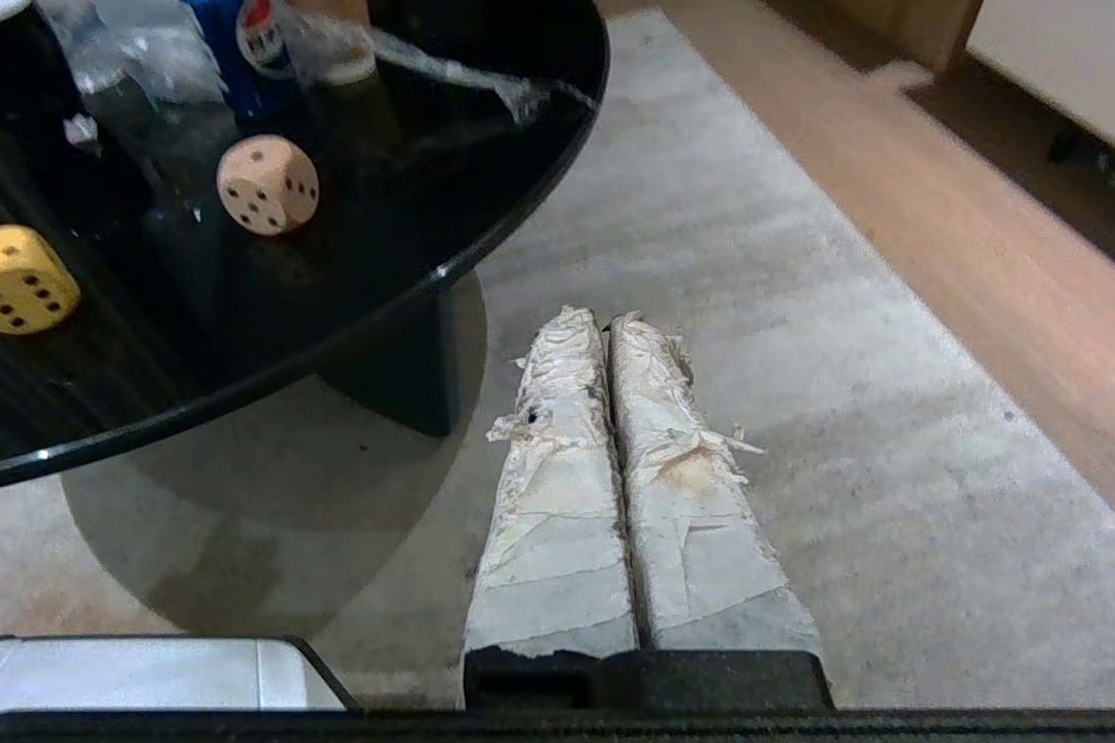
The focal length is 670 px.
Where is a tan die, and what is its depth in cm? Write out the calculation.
Position in the image: (268, 184)
Edges: (254, 136), (282, 233)
Apparent size = √((282 - 254)² + (233 - 136)²) = 101 px
True size ≈ 6.9 cm
Distance from the camera = focal length × true size / apparent size = 670 × 6.9 / 101 = 45.8 cm
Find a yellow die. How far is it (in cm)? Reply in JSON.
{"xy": [11, 280], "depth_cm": 39.7}
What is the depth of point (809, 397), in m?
0.863
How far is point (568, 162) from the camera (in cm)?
51.0
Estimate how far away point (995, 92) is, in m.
1.291
